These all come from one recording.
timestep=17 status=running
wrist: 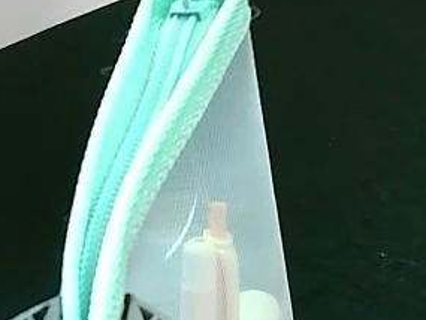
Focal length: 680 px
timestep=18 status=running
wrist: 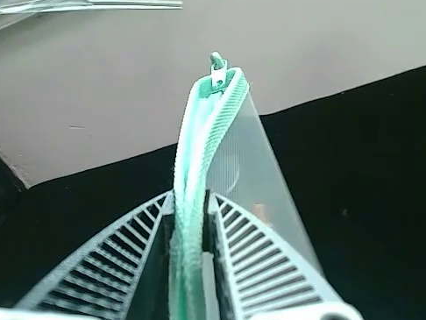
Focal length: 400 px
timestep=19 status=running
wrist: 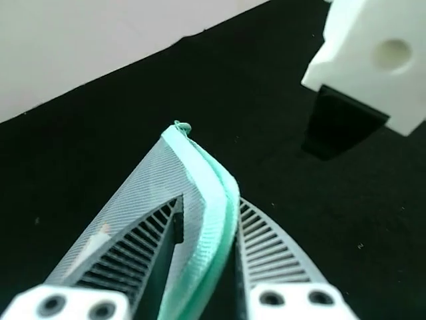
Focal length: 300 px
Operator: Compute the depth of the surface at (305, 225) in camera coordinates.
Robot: Estimated at 26.1 centimeters.
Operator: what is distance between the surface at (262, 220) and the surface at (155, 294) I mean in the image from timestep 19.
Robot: My estimate is 4.5 centimeters.
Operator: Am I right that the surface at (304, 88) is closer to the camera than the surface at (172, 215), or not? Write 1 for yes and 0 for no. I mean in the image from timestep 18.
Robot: 0
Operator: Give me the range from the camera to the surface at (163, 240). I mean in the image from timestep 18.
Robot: 12.4 centimeters from the camera.
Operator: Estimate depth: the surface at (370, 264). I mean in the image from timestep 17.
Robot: It's roughly 35.8 centimeters from the lens.
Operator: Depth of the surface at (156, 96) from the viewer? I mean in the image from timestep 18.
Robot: Somewhere near 57.4 centimeters.
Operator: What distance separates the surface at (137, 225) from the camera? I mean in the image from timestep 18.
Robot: Roughly 11.5 centimeters.
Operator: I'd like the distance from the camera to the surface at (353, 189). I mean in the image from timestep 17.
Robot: That's 39.1 centimeters.
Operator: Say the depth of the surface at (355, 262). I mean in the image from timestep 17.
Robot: It's roughly 35.9 centimeters from the lens.
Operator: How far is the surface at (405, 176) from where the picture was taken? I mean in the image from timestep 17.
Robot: The depth is 39.8 centimeters.
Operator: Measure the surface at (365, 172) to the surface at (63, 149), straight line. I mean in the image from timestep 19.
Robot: It comes to 35.0 centimeters.
